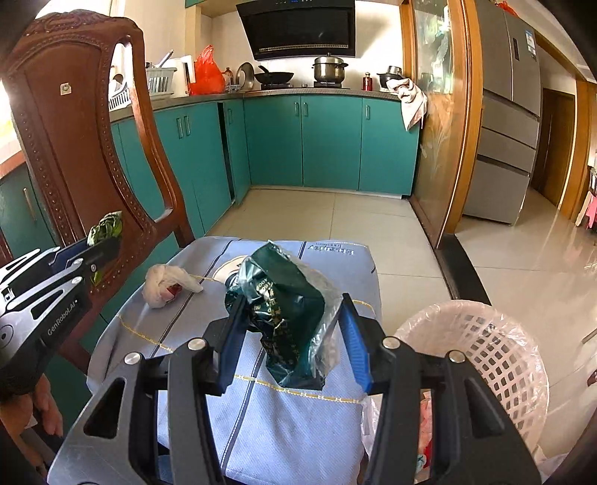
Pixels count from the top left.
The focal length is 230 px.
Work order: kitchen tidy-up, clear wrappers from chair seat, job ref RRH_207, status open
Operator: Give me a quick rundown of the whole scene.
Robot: It's a kitchen with teal cabinets, a dark range hood and pots on the counter, plus a grey fridge off to the right. In front, a black gripper holds a crumpled green and clear wrapper over a chair with a blue cushion. A white basket with a plastic liner sits beside the chair, and part of another gripper shows at the left.
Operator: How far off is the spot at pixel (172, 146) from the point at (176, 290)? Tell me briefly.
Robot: Looks like 75.5cm.
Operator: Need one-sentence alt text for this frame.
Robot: A robot gripper holds a crumpled wrapper above a cushioned chair in a home kitchen.
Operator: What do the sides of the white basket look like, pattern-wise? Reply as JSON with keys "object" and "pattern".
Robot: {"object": "white basket", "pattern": "perforated with rows of holes"}
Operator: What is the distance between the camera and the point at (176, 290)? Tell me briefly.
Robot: That's 34.3cm.
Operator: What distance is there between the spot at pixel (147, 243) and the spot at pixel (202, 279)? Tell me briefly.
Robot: That's roughly 12.7cm.
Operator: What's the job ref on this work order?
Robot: RRH_207
